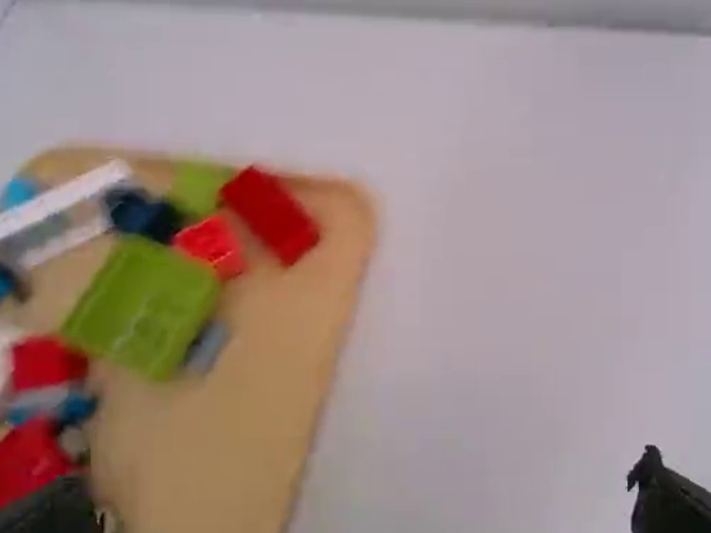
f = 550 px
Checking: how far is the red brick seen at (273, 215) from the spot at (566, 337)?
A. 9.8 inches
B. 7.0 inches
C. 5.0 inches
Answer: B. 7.0 inches
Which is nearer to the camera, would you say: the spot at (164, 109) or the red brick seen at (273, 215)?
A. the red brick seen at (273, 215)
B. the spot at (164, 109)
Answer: A. the red brick seen at (273, 215)
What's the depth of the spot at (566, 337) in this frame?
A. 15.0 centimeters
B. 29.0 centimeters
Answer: B. 29.0 centimeters
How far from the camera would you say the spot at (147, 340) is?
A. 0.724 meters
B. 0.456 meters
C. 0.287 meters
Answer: C. 0.287 meters
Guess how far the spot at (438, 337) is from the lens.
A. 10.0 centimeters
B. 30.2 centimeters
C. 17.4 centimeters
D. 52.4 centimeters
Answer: B. 30.2 centimeters
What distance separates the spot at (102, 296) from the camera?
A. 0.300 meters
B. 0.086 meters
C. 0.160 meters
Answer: A. 0.300 meters
